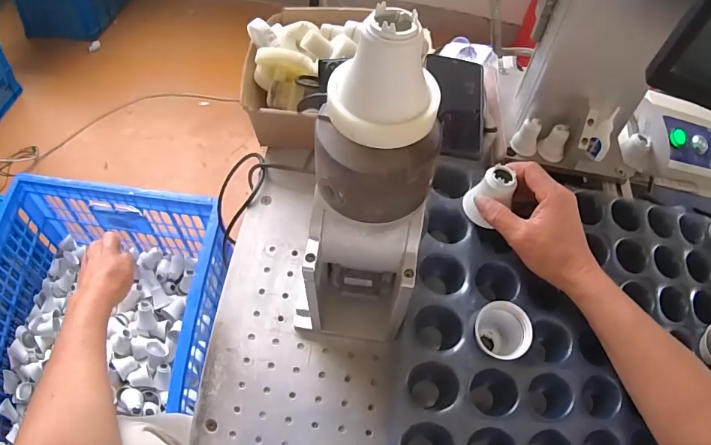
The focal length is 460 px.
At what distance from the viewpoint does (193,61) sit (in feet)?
6.065

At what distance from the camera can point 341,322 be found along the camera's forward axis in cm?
43.6

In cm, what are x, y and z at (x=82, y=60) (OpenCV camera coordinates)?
(-134.3, -73.0, 183.8)

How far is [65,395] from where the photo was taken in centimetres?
27.4

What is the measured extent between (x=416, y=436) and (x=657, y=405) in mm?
212

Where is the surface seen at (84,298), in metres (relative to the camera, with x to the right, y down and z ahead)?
(-0.260, 0.075, 0.382)

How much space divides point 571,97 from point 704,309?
0.299 metres

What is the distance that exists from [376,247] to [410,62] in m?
0.144

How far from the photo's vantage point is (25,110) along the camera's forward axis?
5.301 ft

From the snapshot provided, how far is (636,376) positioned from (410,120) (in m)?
0.305

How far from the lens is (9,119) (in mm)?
1568

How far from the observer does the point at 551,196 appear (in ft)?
1.274

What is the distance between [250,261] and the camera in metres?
0.476

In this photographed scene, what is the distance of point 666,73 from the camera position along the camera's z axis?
0.302 m

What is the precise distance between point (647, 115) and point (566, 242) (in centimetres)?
32.1

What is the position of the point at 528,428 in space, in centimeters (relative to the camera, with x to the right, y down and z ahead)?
(13.8, 17.6, 34.0)

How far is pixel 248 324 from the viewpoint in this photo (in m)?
0.442
